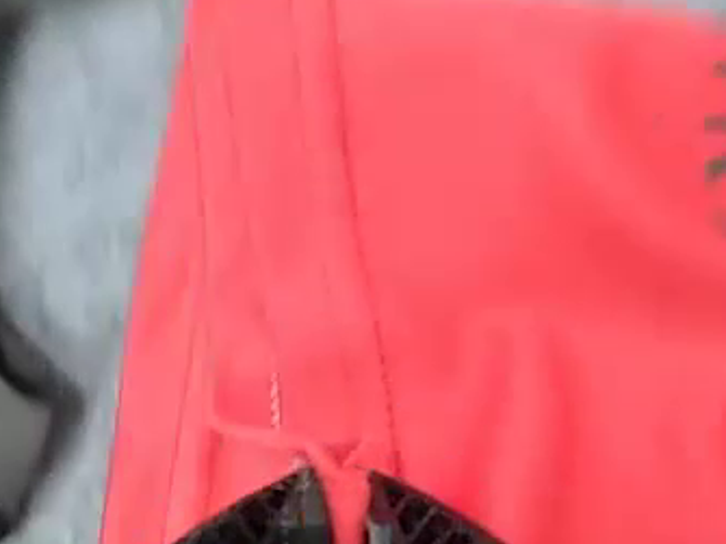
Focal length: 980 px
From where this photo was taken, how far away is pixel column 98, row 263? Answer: 16.2 centimetres.
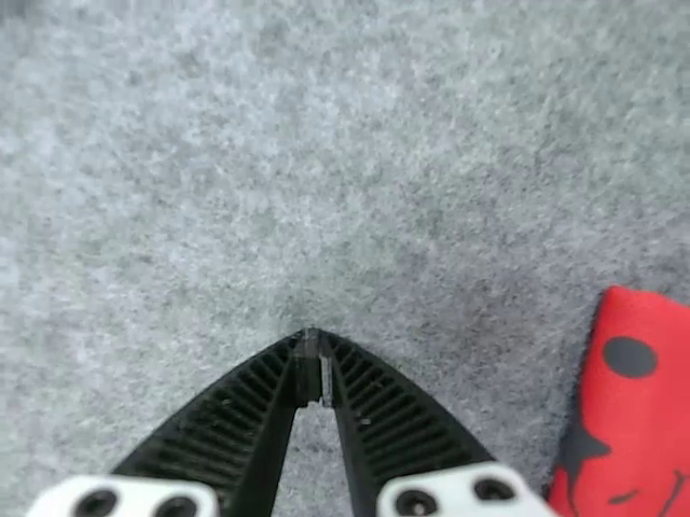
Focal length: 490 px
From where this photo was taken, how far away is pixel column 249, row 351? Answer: 13.6 centimetres.
